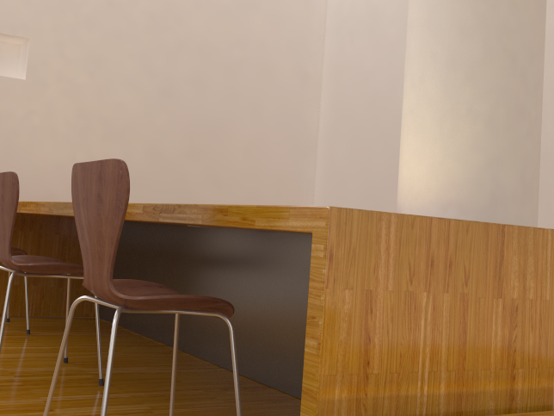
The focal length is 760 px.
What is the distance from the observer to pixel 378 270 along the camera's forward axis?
1.42m

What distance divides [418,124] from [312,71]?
355 cm

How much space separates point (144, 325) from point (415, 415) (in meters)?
2.51

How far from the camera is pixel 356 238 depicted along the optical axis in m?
1.39

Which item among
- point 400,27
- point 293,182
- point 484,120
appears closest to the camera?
point 484,120

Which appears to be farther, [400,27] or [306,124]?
[306,124]

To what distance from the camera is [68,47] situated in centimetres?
477

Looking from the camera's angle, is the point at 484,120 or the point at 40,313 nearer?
the point at 484,120

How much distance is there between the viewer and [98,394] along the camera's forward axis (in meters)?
2.47

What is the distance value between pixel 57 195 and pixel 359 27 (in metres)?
2.44

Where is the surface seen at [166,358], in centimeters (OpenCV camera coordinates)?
(-46, 63, 322)

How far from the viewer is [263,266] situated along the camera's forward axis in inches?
115

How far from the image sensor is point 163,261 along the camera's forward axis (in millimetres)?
3681

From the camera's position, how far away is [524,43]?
2.26 m

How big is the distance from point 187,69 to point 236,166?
77 centimetres

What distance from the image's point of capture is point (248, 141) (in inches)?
216

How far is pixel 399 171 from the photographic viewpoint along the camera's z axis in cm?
244

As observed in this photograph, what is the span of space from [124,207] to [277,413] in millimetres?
1053

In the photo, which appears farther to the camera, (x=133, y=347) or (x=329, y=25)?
(x=329, y=25)

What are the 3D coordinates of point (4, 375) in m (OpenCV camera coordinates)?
(-0.94, 0.57, 2.64)

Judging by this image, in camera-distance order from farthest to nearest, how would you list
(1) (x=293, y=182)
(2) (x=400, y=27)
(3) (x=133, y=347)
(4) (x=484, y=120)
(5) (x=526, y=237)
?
1. (1) (x=293, y=182)
2. (2) (x=400, y=27)
3. (3) (x=133, y=347)
4. (4) (x=484, y=120)
5. (5) (x=526, y=237)

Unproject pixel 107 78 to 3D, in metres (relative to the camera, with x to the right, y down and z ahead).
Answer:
(-1.11, -0.84, 4.92)

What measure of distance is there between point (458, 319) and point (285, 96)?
4.27 m
